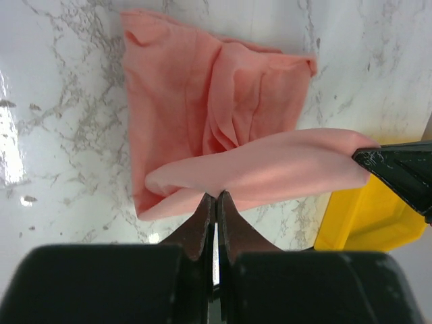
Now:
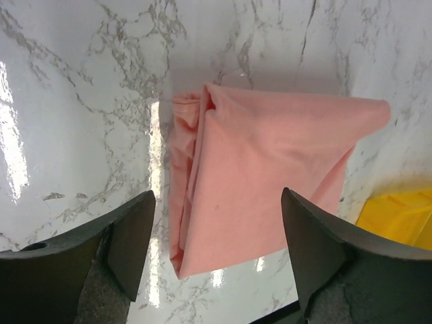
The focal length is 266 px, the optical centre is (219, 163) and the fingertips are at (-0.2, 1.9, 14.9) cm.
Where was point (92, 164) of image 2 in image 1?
[44, 73]
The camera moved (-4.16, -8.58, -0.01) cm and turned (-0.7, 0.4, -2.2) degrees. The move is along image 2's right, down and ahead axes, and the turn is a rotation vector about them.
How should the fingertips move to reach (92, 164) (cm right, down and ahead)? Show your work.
In image 1: (44, 73)
Lens distortion: small
With the camera's turn undone = (44, 73) rotated by (0.7, -0.4, 2.2) degrees = (44, 62)
Shift in y = 62 - 164 = -102 px
Pixels from centre = 62 - 163 = -101 px
Depth = (focal length * move down - pixels from centre * move ahead) / shift = (266 * (-8.58) - (-101) * (-0.01)) / (-102) = (-2282.28 - 1.01) / (-102) = -2283.29 / (-102) = 22.4 cm
Right of the camera = (x - centre x) * depth / focal length = (92 - 219) * 22.4 / 266 = -10.7 cm
Down from the camera = (y - centre y) * depth / focal length = (164 - 163) * 22.4 / 266 = 0.1 cm
Offset = (right, down, depth) - fingertips = (-10.7, 0.1, 22.4) - (-0.2, 1.9, 14.9) = (-10.5, -1.8, 7.5) cm
Is that point where the fingertips would close? no
